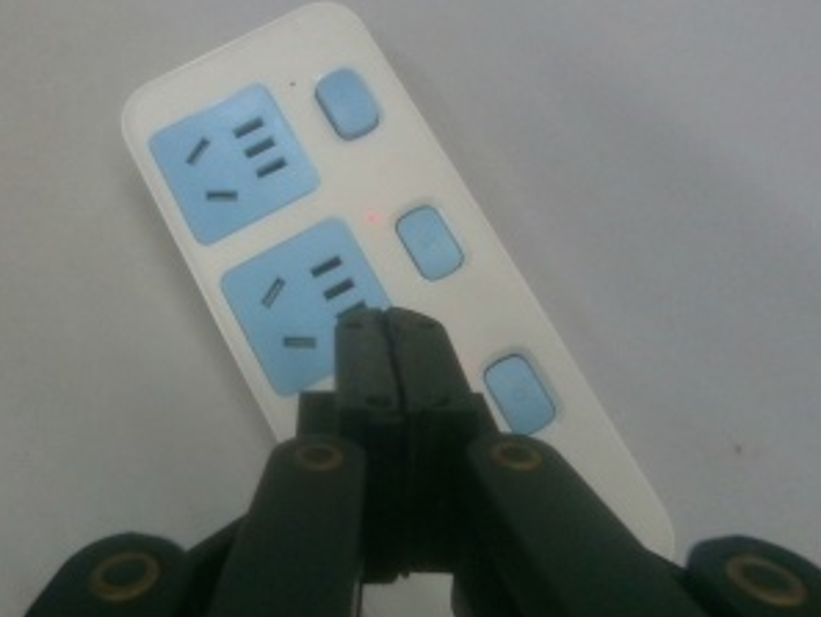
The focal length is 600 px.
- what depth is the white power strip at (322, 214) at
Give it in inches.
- In camera coordinates, the white power strip at (322, 214) has a depth of 6 inches.
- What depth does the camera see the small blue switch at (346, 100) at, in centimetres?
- Looking through the camera, the small blue switch at (346, 100) is about 15 centimetres away.
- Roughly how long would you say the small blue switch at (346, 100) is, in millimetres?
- Along its longest axis, the small blue switch at (346, 100) measures 19 millimetres.
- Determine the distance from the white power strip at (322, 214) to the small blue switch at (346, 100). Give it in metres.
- Between the white power strip at (322, 214) and the small blue switch at (346, 100), the distance is 0.03 metres.
